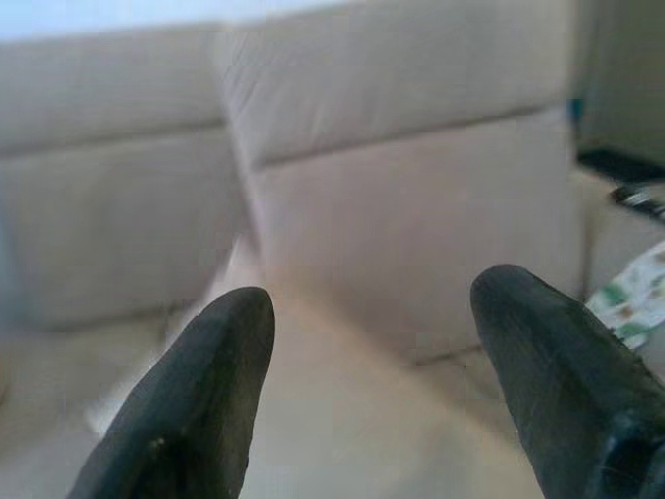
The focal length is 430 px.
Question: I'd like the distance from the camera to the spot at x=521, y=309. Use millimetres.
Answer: Depth: 80 millimetres.

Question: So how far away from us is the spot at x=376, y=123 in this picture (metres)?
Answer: Roughly 0.617 metres from the viewpoint.

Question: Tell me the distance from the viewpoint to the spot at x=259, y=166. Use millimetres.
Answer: Somewhere near 615 millimetres.

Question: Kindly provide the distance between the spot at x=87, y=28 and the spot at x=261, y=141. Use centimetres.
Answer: Close to 57.6 centimetres.

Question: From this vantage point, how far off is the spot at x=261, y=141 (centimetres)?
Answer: About 60.1 centimetres from the camera.

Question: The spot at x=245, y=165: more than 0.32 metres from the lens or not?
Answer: yes

